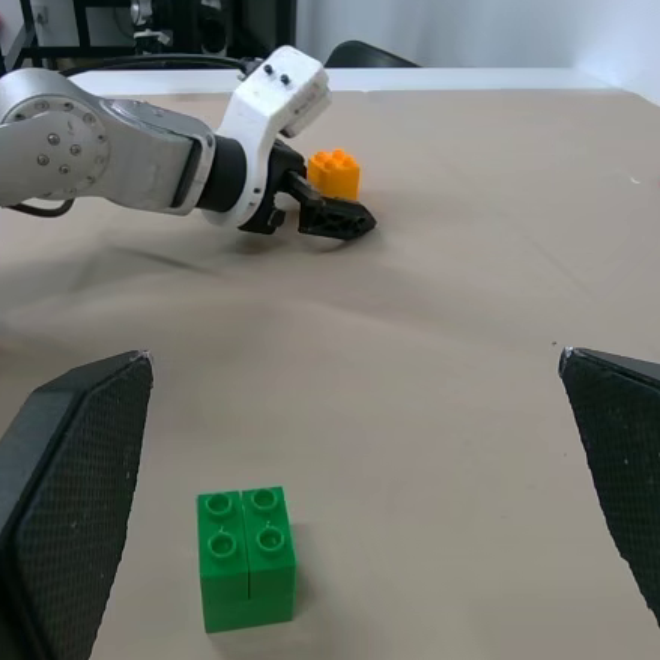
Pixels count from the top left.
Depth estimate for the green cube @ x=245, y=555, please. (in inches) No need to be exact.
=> That's 7 inches.
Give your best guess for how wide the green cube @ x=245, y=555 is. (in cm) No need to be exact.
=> 3 centimeters
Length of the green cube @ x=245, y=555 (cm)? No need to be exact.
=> About 5 centimeters, I think.
